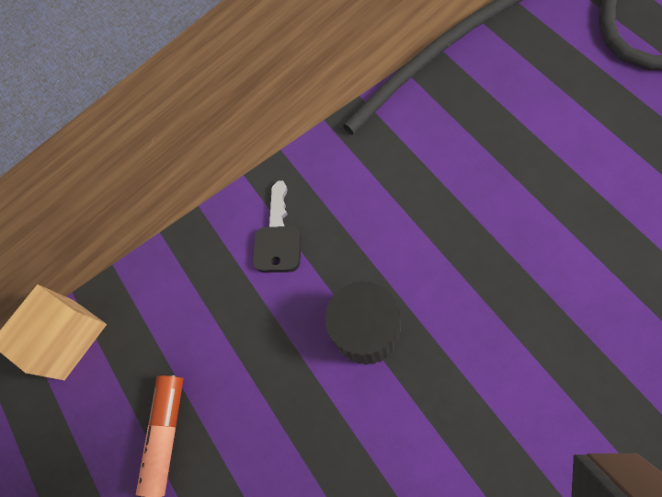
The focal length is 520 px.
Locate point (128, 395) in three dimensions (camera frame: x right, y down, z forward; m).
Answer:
(-0.084, 0.061, 0.214)

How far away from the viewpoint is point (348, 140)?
244 millimetres

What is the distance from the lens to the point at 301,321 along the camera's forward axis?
0.709ft

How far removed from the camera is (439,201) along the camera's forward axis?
0.227 meters

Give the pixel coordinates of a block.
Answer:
[49, 334]

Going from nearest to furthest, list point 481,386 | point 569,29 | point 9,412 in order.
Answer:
point 481,386 < point 9,412 < point 569,29

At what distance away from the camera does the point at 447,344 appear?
0.205 meters

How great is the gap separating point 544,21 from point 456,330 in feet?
0.532

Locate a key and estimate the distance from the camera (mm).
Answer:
(277,238), 227 mm

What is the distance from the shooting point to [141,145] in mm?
260

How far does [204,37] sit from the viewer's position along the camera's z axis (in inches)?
11.03

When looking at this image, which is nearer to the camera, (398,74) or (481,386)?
(481,386)

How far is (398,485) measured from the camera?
0.189 metres

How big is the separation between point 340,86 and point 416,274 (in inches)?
4.14

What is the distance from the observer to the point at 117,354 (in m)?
0.221

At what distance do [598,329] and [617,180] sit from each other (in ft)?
0.218

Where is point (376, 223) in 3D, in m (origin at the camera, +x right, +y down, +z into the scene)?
(0.020, -0.011, 0.228)

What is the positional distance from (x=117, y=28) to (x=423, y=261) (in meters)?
1.475

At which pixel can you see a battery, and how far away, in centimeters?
(160, 436), 19.7 centimeters

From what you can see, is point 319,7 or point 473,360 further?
point 319,7
